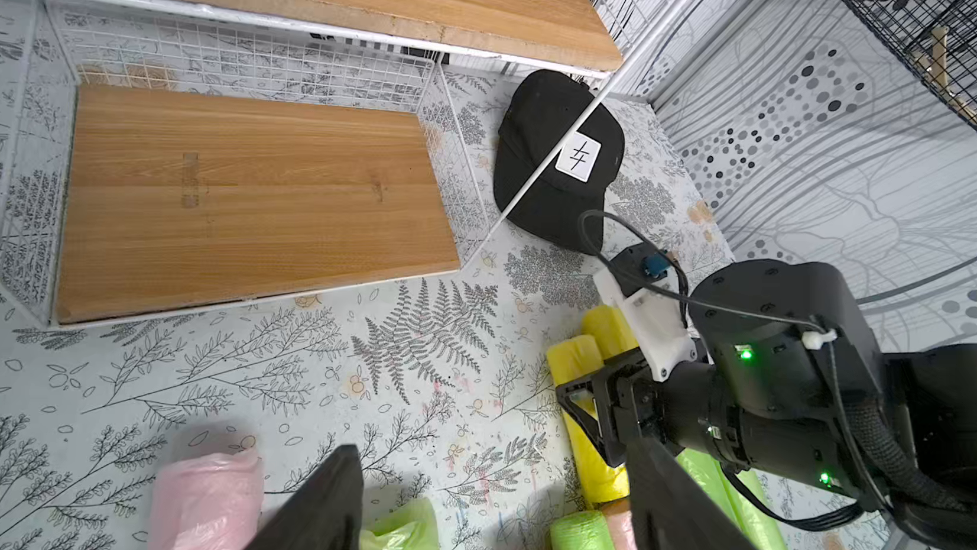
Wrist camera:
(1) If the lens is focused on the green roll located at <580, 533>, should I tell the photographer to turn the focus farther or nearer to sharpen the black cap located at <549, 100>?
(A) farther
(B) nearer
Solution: A
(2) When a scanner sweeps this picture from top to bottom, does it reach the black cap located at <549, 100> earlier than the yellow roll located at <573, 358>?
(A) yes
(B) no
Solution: A
